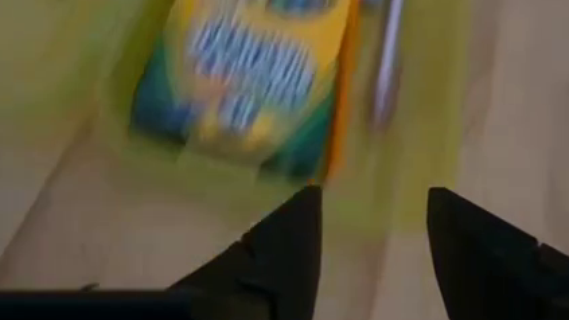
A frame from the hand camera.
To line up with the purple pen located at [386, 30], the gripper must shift right.
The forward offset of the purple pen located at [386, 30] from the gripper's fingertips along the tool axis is 15.8cm.
